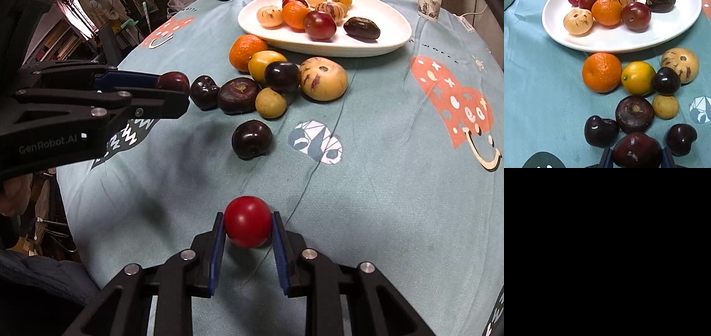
Find the distance between the yellow citrus near <637, 77> and the camera. (Unit: centimetres)
Around 18.2 centimetres

Estimate the extra distance from the camera to the white plate near <682, 17> compared with the dark plum near <636, 159>. (Unit: centimetres)
Around 14.3 centimetres

depth from camera for the speckled melon near <680, 64>
(Unit: centimetres)
Around 18.4 centimetres

How far is the spot at pixel <693, 159> beyond the spot at pixel <643, 165> as seen from the camera, in centimetres?
Around 5.6 centimetres

Is the spot at pixel <606, 137> at less than 26 centimetres from the camera? Reply YES or NO.
YES

How much distance lies between the dark plum near <636, 159> and the yellow citrus near <637, 77>, point to point, in centimetres?
Around 9.7 centimetres

Need depth of the spot at pixel <529, 138> from the camera. (Unit: centimetres)
Around 20.1 centimetres

Camera-wise, the spot at pixel <696, 31> or the spot at pixel <553, 151>, which is closer?
The spot at pixel <553, 151>

